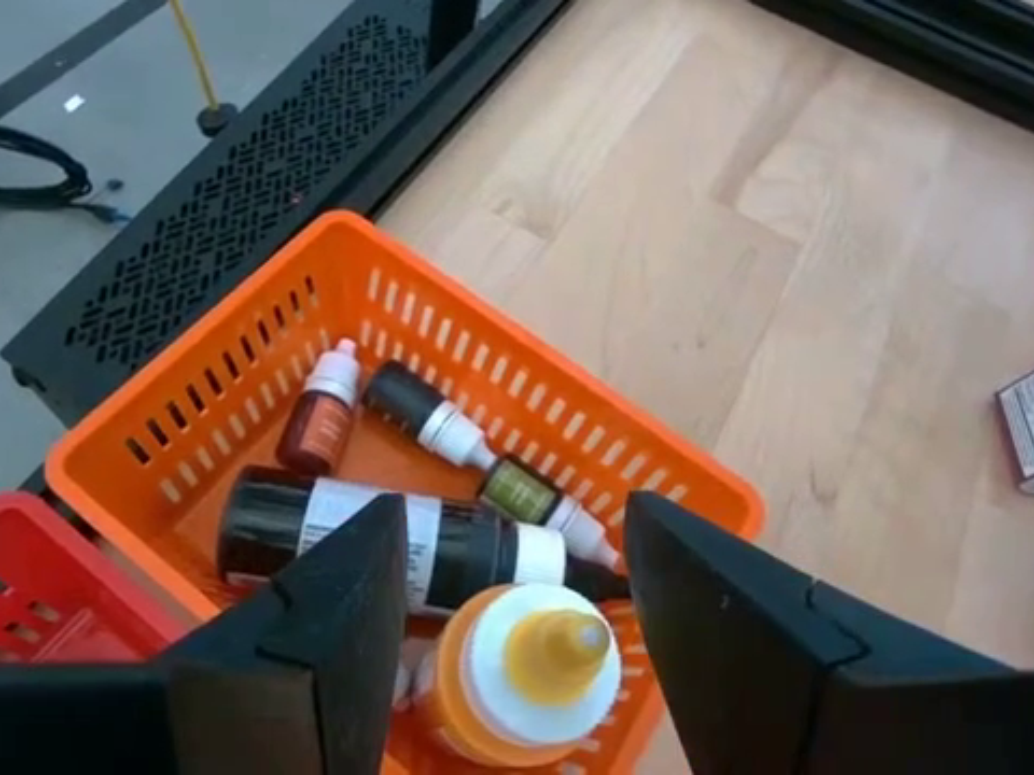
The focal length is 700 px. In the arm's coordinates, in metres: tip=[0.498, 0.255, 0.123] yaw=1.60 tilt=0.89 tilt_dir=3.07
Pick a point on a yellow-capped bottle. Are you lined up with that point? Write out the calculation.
Yellow-capped bottle: at (533, 659)
Where the gripper would land if it went straight down: (479, 577)
Error right in the picture ≈ 0.005 m
Error up in the picture ≈ -0.018 m
Picture right, in the arm's axes = (cos(yaw), sin(yaw)) = (cos(1.60), sin(1.60)) = (-0.029, 1.000)
Picture up, in the arm's axes = (-sin(yaw), cos(yaw)) = (-1.000, -0.029)
Move = error right × picture right + error up × picture up = 0.005 × (-0.029, 1.000) + (-0.018) × (-1.000, -0.029) = (0.018, 0.006) m
Target = tip + move = (0.498, 0.255) + (0.018, 0.006) = (0.516, 0.261) m
Length of the move = √(0.018² + 0.006²) = 0.019 m
Lined up (within 0.02 m)? 0.019 < 0.02, so yes
